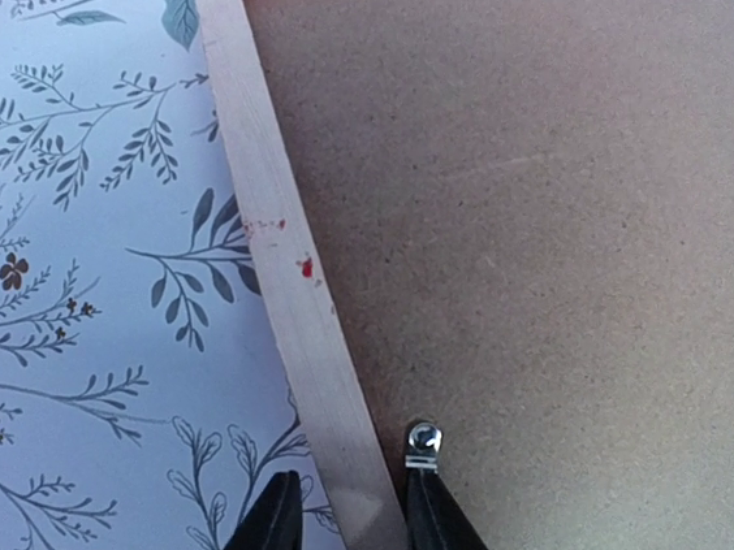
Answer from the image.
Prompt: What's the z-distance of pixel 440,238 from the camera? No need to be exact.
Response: Its depth is about 12 centimeters.

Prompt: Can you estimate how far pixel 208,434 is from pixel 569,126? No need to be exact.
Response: Around 14 centimeters.

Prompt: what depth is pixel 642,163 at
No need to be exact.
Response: That's 12 centimeters.

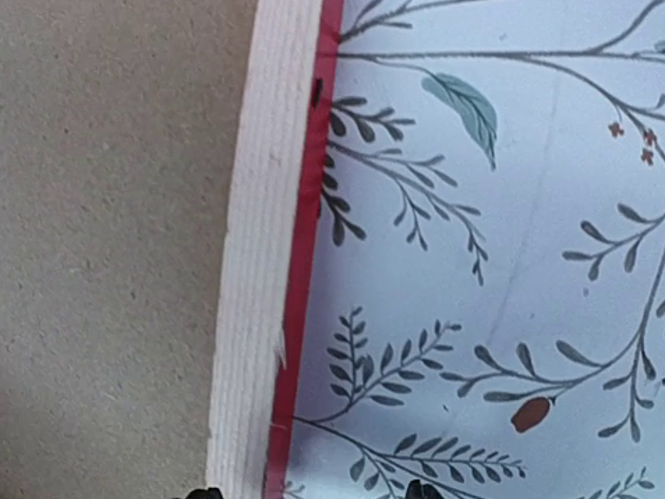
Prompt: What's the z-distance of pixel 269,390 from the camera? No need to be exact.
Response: Its depth is about 11 centimeters.

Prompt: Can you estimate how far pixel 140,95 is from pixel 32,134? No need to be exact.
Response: Around 4 centimeters.

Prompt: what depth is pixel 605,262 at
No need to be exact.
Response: That's 10 centimeters.

